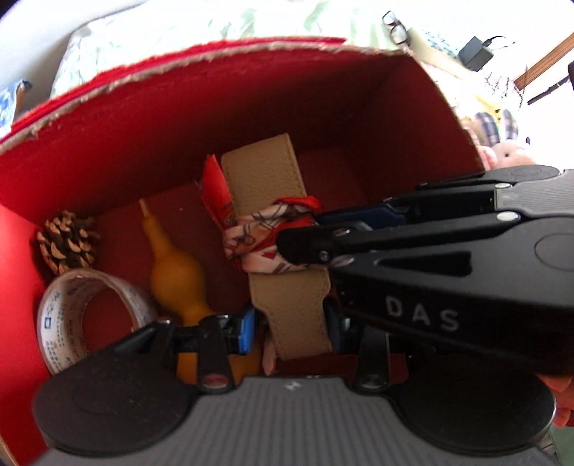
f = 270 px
> I'd like to know which is nearer the camera: the spot at (470, 41) or the spot at (81, 217).
the spot at (81, 217)
> I need the actual distance from the spot at (118, 112) to the spot at (291, 287), not the on-screen one. Measure in centimeters.
12.7cm
> The spot at (328, 137) or the spot at (291, 287): which one is nearer the camera?
the spot at (291, 287)
> Which sits further from the lens, the spot at (130, 397) or the spot at (214, 47)?
the spot at (214, 47)
> How far from the camera would you say the spot at (118, 112) is, in centimeters?
9.8cm
> The spot at (130, 397) to the spot at (470, 41), how far, in centimeters?
60.4cm
